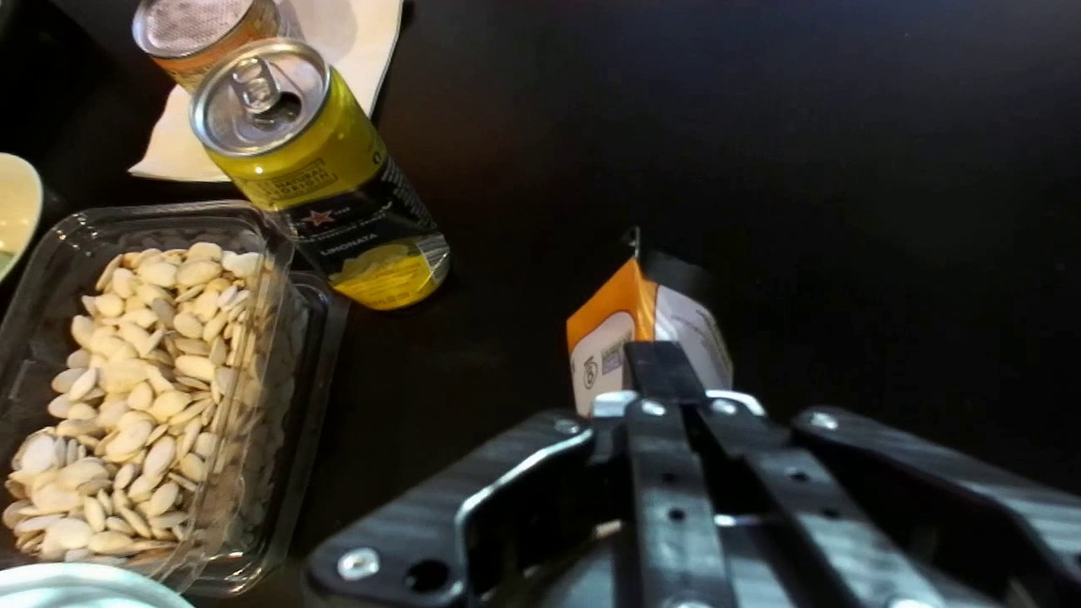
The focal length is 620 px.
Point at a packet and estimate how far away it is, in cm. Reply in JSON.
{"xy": [692, 324], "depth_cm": 18.3}
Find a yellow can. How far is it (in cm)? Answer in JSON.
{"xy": [338, 181], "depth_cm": 24.9}
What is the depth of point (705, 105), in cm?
37.0
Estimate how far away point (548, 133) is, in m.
0.387
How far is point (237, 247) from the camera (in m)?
0.329
